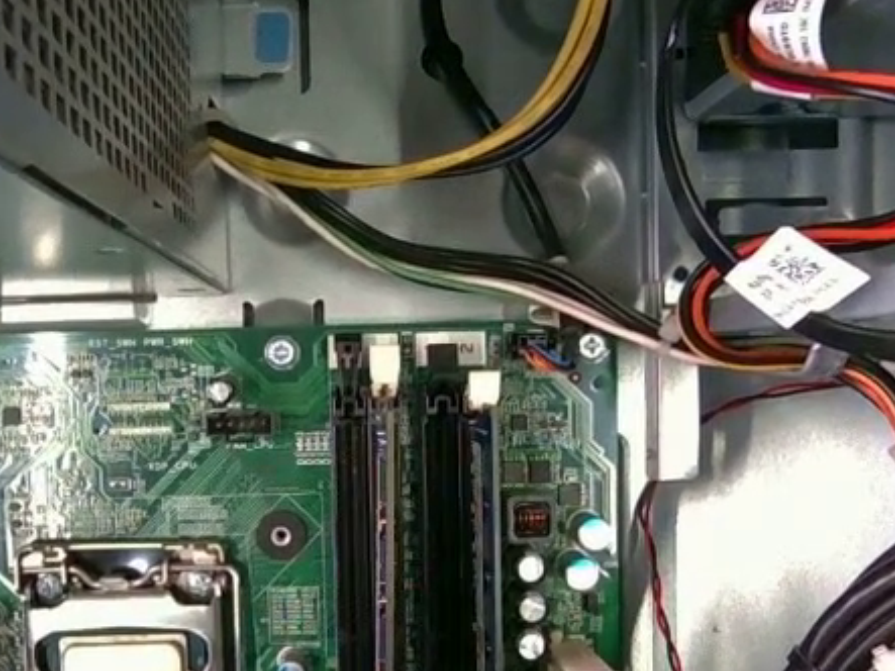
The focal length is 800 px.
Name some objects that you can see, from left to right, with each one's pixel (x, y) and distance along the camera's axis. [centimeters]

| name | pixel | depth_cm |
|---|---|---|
| black cable bundle | [506, 267] | 18.5 |
| white cable tie | [669, 328] | 17.3 |

